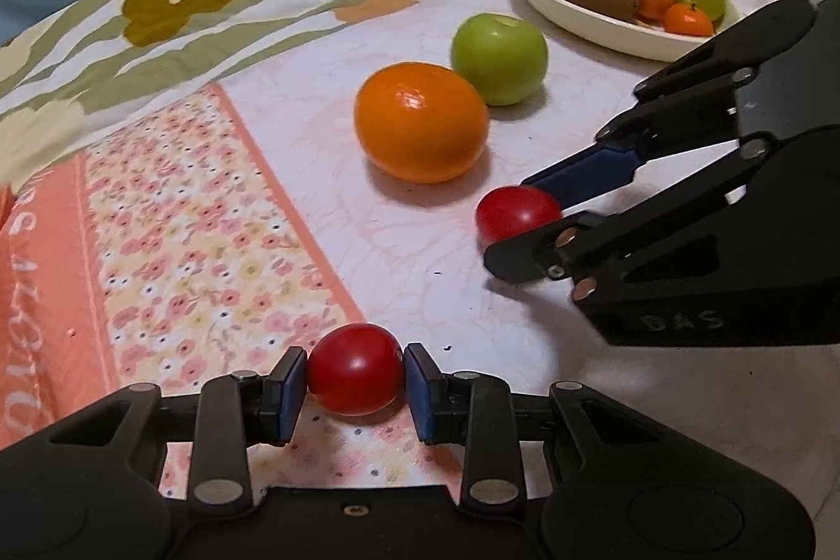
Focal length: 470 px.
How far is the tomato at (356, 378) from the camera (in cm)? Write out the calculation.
Real size ≈ 3.1 cm
Endpoints: (356, 323), (356, 418)
Apparent size = 418 - 323 = 95 px
Depth = focal length × real size / apparent size = 470 × 3.1 / 95 = 15.3 cm
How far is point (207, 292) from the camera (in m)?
0.203
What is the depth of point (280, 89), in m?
0.283
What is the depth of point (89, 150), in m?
0.287
